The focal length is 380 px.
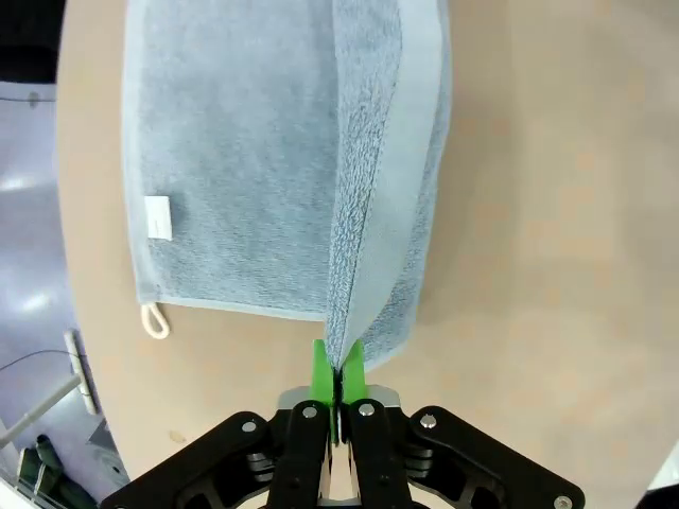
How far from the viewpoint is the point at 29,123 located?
127.5cm

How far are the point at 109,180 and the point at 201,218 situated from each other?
9.1 cm

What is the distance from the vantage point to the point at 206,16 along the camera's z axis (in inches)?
8.30

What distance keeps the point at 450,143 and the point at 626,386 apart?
0.236 meters

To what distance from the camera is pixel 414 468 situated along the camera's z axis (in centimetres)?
9.9

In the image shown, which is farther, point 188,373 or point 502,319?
point 188,373

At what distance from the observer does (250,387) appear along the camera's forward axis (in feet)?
0.950

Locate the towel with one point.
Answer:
[266, 159]

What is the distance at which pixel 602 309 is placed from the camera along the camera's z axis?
8.72 inches

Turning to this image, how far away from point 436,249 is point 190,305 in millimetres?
184

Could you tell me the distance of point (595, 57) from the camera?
0.177m

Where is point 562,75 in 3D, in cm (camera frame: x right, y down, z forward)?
(13.5, -11.2, 18.6)

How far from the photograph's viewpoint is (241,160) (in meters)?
0.237

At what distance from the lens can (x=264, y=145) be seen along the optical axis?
23.1 centimetres

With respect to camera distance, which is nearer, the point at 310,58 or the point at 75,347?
the point at 310,58

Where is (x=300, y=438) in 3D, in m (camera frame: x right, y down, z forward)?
(-0.010, 0.046, 0.092)

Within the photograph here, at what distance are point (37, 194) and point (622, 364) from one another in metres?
2.006

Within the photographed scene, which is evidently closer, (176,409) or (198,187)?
(198,187)
